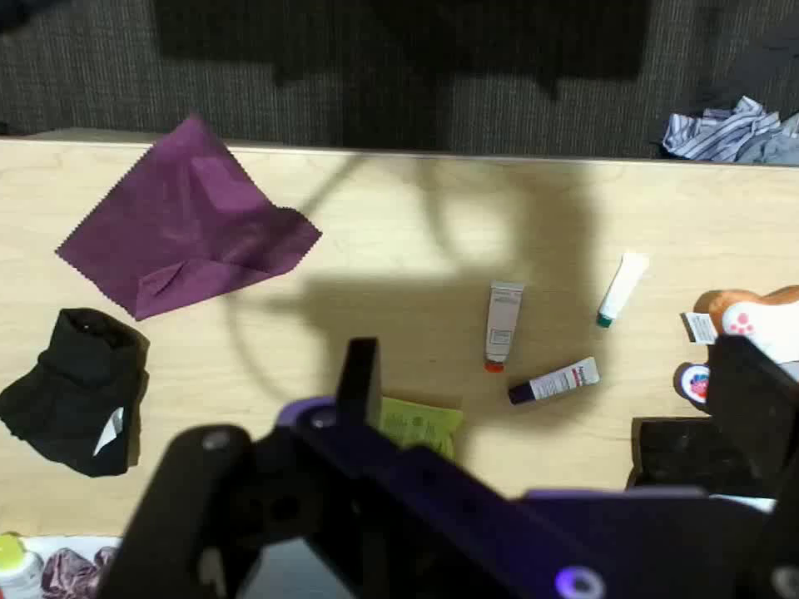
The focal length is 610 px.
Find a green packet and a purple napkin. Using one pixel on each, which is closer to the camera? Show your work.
Green packet: pixel (416, 424), depth: about 56.5 cm
Purple napkin: pixel (183, 225), depth: about 49.9 cm
Compare the depths: 49.9 < 56.5
Closer: purple napkin
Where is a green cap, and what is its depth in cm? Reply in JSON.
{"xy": [604, 321], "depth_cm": 54.1}
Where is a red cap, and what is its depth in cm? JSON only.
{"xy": [495, 366], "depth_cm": 55.4}
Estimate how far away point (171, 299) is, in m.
0.519
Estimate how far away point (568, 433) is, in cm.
58.7
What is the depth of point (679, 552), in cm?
8.5
